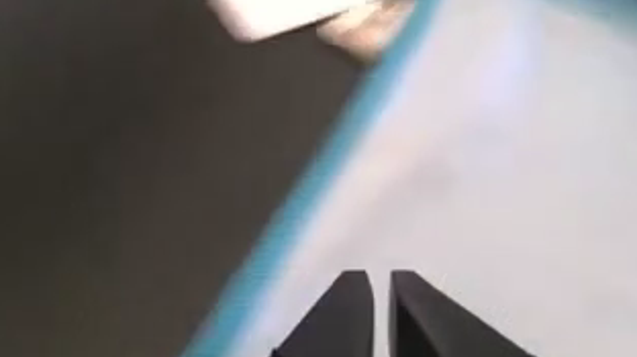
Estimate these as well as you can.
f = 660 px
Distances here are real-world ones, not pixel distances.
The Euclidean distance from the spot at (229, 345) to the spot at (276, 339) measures 11 millimetres.
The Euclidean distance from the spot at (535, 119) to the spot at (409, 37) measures 48 millimetres.
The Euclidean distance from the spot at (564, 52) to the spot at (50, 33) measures 163 millimetres.
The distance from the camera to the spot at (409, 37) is 214 millimetres.
